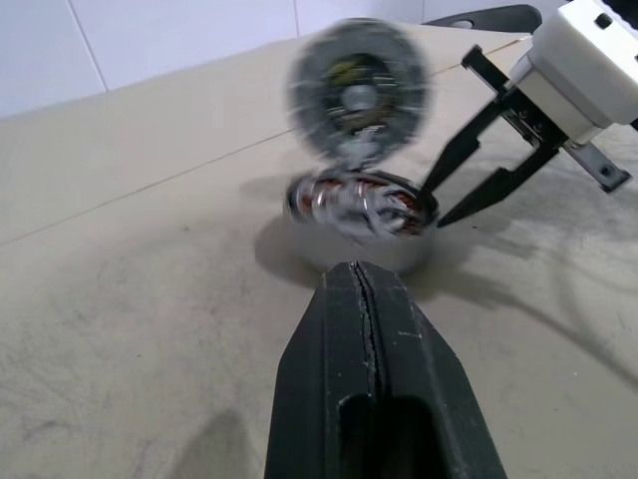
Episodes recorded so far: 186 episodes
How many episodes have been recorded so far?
A total of 186 episodes have been recorded so far.

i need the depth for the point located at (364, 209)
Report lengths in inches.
8.8

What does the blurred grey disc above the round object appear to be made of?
It appears to be made of metal or a clear, shiny plastic.

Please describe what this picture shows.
A dark gripper points across a pale, scuffed surface towards a blurred round object with a grey disc above it, while a white robotic arm with black jaws reaches in from the right.

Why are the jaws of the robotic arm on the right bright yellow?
They are not yellow; they are black.

